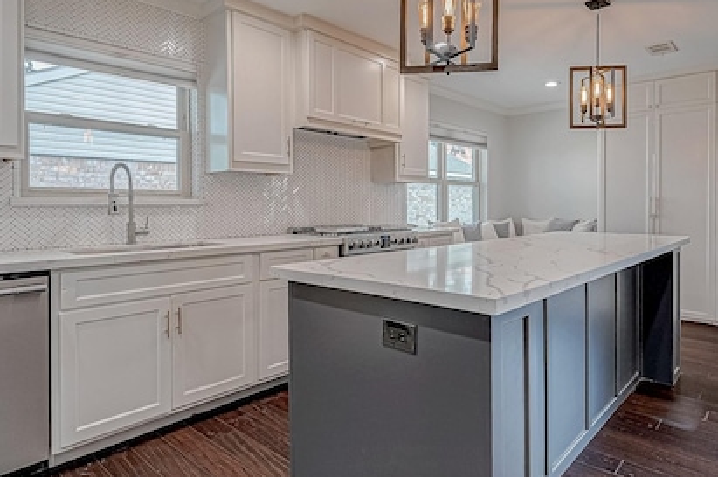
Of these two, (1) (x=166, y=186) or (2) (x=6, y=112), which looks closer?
(2) (x=6, y=112)

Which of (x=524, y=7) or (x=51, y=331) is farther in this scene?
(x=524, y=7)

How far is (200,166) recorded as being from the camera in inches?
130

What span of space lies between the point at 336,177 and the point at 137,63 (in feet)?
5.48

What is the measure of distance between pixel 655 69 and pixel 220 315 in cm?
440

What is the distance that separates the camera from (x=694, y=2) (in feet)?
9.02

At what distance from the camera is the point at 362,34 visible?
3.64m

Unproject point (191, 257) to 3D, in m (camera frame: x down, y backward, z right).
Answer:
(0.09, -2.70, -0.88)

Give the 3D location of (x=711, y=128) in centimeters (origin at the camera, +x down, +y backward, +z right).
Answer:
(-103, -397, 331)

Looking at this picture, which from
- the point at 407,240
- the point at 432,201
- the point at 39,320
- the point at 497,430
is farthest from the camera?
the point at 432,201

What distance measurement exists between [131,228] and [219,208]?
0.62 meters

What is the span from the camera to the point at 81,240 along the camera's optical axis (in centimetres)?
288

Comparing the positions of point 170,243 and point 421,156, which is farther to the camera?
point 421,156

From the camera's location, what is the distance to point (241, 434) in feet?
8.68

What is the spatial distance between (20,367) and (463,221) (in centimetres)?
463

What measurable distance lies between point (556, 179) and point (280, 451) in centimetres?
484

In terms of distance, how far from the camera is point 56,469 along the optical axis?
7.92ft

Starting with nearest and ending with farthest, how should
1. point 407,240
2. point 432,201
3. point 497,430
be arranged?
point 497,430 < point 407,240 < point 432,201

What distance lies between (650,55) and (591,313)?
10.0 feet

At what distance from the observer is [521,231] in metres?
5.98

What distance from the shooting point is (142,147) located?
10.4ft

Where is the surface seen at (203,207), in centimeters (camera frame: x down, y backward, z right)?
(-23, -334, -102)

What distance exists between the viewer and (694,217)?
4143mm
